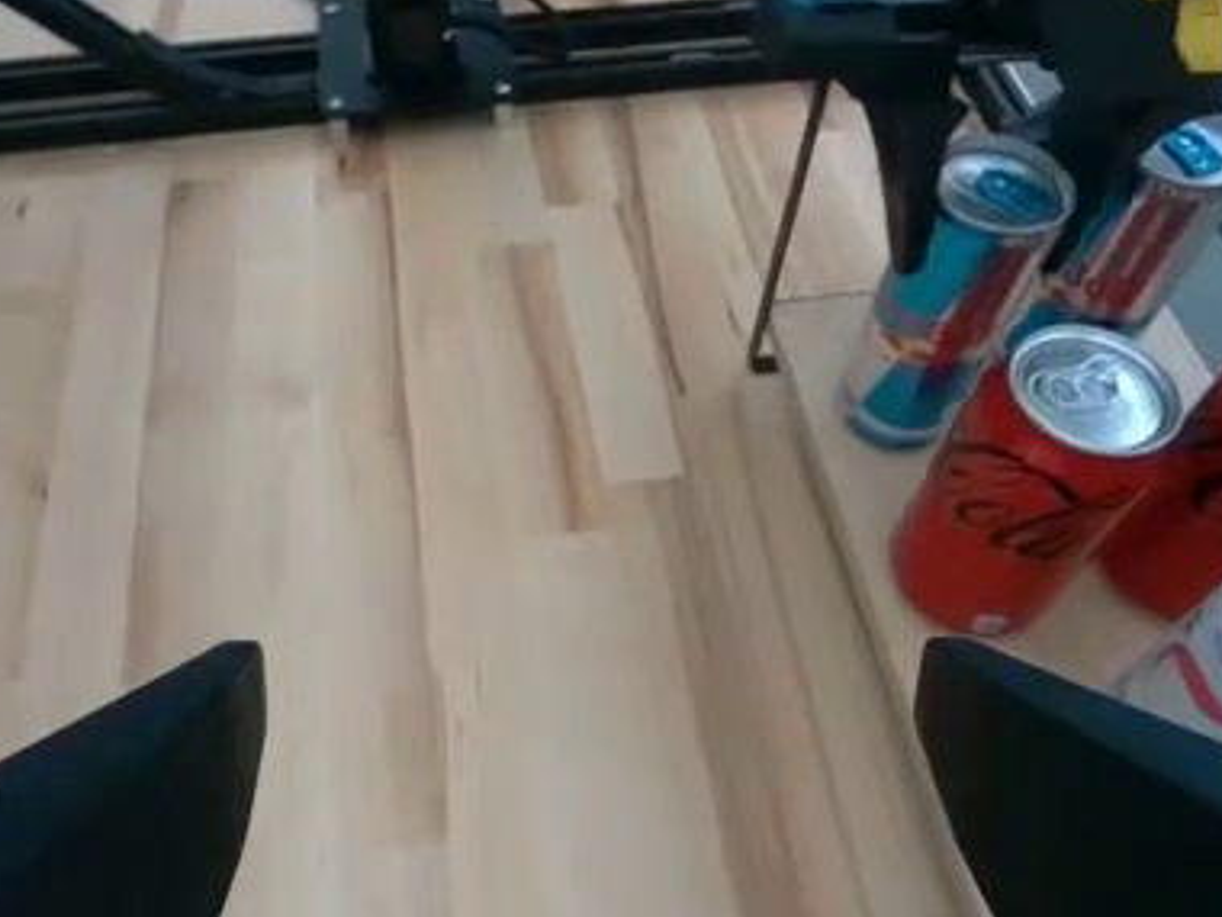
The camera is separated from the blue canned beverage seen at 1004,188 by 373 mm.
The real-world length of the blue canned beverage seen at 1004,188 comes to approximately 138 mm.
